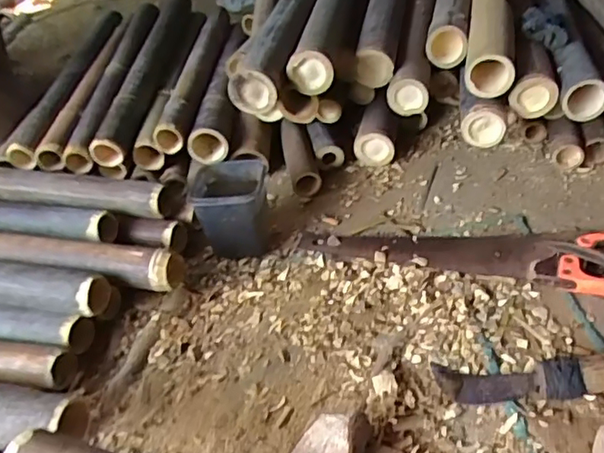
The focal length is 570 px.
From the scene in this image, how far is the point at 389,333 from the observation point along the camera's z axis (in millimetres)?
768

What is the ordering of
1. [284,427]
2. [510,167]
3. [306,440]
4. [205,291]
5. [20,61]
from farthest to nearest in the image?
[20,61], [510,167], [205,291], [284,427], [306,440]

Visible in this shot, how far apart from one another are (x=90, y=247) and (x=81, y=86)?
1.831ft

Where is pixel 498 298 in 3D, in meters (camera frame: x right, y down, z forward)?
(0.278, 0.101, 0.780)

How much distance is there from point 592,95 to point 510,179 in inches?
7.58

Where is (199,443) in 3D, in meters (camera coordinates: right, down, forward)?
(-0.121, 0.263, 0.694)

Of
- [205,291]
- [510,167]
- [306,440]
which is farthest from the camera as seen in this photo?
[510,167]

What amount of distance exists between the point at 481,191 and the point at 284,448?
1.795 feet

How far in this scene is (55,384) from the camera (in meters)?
0.757

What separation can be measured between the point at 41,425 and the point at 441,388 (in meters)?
0.451

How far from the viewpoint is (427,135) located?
3.585 ft

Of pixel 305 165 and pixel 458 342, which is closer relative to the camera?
pixel 458 342

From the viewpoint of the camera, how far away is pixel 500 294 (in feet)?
2.570

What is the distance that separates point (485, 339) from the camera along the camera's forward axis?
2.402 ft

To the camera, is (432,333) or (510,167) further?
(510,167)

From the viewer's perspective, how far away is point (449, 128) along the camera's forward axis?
3.615ft

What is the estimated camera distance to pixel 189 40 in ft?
4.738

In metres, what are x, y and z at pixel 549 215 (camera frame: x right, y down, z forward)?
(0.403, -0.018, 0.894)

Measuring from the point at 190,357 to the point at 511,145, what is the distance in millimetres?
677

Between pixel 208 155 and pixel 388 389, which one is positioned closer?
pixel 388 389

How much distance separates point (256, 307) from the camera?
2.718 ft

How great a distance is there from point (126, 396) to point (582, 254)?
0.649 meters

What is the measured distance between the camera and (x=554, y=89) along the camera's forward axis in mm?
862
